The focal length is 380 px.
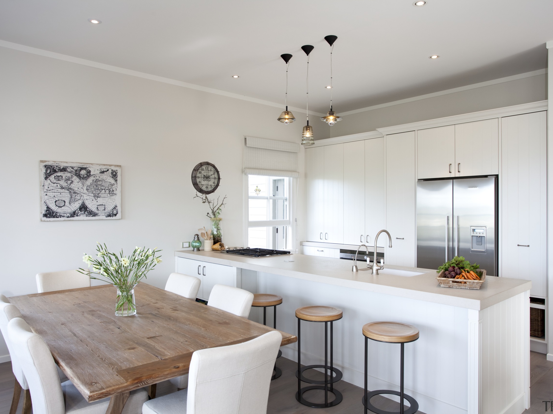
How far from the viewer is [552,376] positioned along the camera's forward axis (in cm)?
310

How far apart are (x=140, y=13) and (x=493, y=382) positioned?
3.43m

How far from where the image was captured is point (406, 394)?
260 cm

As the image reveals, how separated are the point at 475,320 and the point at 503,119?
8.48ft

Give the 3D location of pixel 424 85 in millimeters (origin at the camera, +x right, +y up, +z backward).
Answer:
(1778, 1461, -4547)

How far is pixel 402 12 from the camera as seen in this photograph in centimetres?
281

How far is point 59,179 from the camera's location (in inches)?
144

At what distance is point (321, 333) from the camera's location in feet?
10.5

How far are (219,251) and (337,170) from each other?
6.88 feet

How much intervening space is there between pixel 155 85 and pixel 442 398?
13.1ft

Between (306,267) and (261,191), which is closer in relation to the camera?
(306,267)

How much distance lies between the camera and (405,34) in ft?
10.4

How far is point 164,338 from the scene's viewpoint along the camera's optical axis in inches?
72.5

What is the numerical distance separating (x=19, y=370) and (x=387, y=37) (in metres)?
3.47

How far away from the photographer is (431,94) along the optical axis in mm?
4872

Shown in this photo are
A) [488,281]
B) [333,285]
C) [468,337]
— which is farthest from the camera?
[333,285]

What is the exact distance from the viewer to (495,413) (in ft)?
7.49

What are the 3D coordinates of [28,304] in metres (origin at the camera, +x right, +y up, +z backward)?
(-1.59, -0.63, -2.48)

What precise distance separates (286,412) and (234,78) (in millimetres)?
3406

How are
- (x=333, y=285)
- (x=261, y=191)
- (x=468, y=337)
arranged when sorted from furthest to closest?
(x=261, y=191)
(x=333, y=285)
(x=468, y=337)

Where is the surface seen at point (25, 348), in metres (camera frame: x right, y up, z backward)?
(-0.98, -0.55, -1.51)

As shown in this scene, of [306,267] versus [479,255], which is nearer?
[306,267]

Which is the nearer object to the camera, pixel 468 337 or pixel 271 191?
pixel 468 337
